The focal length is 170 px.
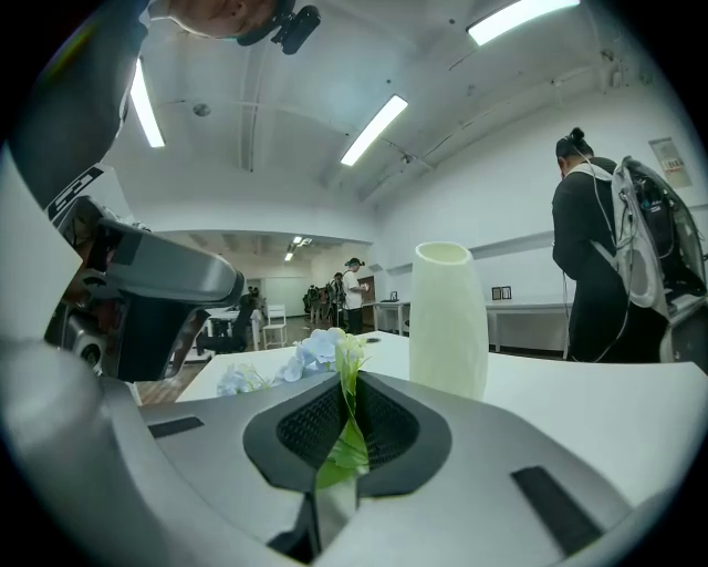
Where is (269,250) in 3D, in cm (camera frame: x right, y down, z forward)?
(-291.2, -125.7, 534.8)

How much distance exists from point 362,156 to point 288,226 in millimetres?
1786

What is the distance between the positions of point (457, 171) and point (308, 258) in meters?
4.716

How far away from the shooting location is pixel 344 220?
333.7 cm

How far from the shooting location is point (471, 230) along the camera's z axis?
6.666ft

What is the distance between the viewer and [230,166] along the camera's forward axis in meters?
2.235

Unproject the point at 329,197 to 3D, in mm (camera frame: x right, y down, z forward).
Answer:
(-508, -1841, 3179)

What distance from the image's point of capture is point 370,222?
364.6cm

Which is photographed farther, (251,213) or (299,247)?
(299,247)

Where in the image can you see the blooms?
(310,354)

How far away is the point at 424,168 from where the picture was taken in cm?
246.9

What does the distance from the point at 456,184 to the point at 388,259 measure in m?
1.952

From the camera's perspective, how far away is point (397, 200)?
3.189 m

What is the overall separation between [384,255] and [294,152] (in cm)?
269.6

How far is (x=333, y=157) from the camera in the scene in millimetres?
2536

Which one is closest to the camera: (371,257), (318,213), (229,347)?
(229,347)

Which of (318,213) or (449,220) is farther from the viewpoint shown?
(318,213)

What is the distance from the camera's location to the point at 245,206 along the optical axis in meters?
2.417
